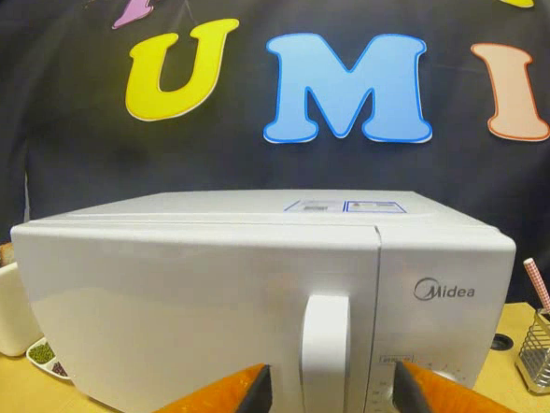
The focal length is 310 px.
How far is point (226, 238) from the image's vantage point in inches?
5.48

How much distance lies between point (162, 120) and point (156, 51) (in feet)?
0.81

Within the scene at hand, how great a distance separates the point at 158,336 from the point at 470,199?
1.940 feet

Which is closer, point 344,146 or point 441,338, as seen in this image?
point 441,338

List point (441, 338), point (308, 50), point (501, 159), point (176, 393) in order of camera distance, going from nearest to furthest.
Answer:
point (441, 338)
point (176, 393)
point (501, 159)
point (308, 50)

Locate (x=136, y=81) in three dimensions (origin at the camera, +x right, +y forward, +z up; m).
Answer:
(-0.374, 0.679, 0.378)

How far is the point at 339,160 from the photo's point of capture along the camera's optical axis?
58.7 cm

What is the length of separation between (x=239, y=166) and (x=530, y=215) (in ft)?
2.04

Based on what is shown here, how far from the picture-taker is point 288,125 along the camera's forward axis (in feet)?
1.99

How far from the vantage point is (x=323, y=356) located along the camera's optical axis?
108 mm

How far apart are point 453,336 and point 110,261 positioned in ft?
0.64

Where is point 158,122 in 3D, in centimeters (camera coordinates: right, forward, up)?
(-28.2, 66.8, 23.1)

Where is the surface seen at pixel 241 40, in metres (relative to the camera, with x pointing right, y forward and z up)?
(-0.100, 0.618, 0.447)

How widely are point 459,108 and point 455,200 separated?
8.71 inches

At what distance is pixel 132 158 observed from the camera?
2.248 ft

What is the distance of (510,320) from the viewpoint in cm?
37.3

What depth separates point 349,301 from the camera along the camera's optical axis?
0.13 m

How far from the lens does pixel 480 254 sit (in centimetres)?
11.4

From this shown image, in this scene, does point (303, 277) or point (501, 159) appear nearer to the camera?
point (303, 277)

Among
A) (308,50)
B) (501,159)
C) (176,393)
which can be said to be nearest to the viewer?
(176,393)

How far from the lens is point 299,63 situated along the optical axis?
59.1 centimetres

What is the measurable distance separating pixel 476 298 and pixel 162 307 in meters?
0.17

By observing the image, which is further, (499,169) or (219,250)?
(499,169)
